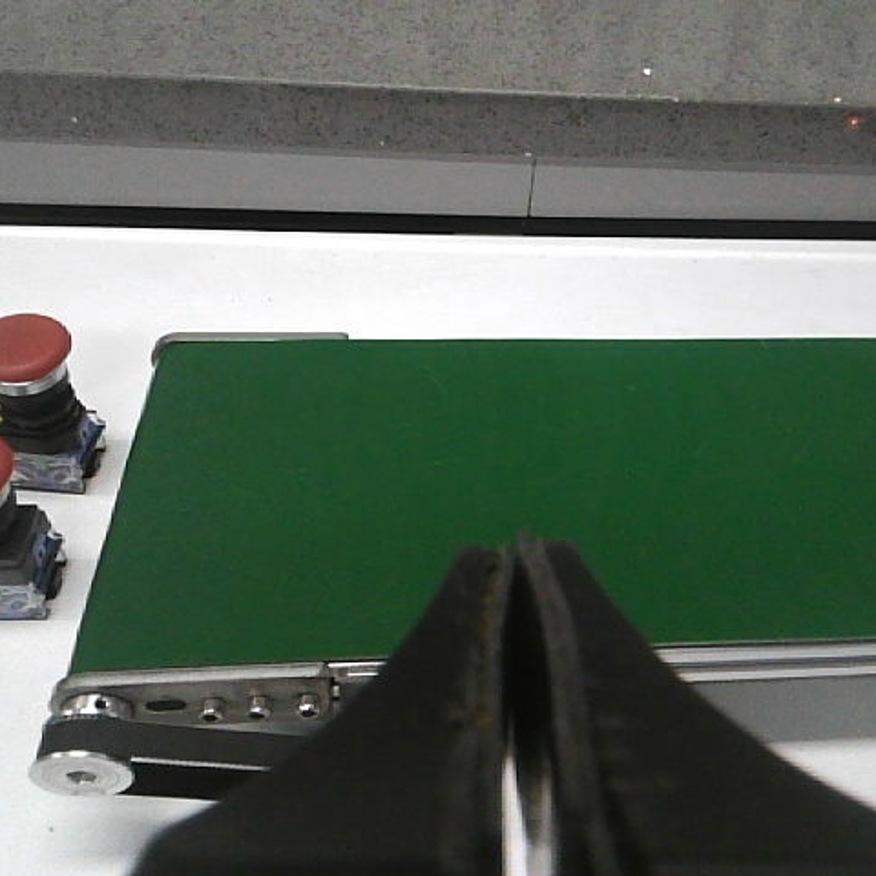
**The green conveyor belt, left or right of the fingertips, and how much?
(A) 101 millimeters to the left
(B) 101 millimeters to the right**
B

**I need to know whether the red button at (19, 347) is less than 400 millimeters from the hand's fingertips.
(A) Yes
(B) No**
A

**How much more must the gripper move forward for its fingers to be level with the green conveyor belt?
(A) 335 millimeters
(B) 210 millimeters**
B

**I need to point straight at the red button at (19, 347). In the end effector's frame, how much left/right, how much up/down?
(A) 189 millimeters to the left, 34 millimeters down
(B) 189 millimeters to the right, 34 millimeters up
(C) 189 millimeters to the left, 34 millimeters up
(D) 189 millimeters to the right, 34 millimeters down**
A

